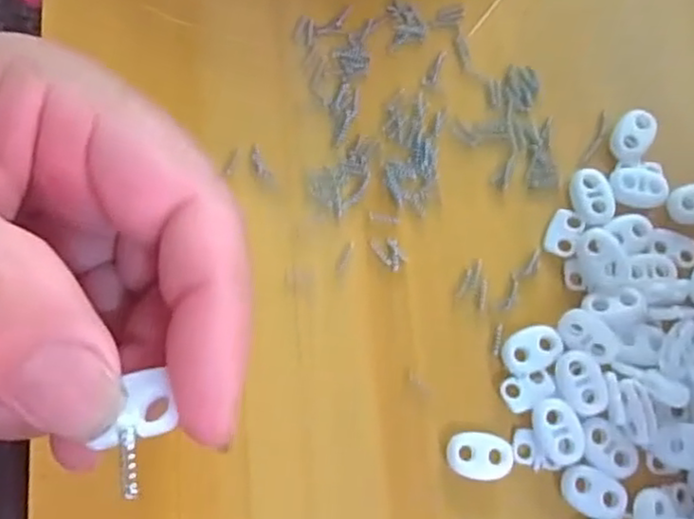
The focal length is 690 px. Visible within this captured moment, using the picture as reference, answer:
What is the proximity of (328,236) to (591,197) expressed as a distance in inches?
3.96

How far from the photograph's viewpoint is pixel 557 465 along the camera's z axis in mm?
237

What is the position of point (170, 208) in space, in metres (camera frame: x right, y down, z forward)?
(-0.031, -0.009, 0.122)

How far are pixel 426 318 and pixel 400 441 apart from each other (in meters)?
0.044

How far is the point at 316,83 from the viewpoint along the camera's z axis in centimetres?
27.1

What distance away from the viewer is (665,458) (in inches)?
9.30

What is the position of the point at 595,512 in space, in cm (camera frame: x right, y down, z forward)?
(8.3, 8.5, 23.2)

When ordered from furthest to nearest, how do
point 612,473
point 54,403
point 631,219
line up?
point 631,219 → point 612,473 → point 54,403

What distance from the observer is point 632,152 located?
10.66 inches

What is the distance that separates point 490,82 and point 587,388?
123 mm

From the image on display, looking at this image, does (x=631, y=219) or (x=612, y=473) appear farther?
(x=631, y=219)

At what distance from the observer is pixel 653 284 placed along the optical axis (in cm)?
25.3

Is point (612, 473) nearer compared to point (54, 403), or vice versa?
point (54, 403)

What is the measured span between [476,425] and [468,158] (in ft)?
0.330

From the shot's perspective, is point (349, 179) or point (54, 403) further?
point (349, 179)

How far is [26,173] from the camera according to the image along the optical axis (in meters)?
0.126

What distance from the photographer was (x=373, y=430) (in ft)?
0.781

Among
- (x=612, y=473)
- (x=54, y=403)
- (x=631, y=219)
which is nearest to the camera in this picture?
(x=54, y=403)

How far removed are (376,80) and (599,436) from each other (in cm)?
15.6

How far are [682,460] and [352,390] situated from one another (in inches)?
4.49

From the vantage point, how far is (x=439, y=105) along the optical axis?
274 millimetres

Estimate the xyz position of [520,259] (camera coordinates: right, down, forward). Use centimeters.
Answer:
(6.4, 0.0, 25.9)

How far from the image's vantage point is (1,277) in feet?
0.355
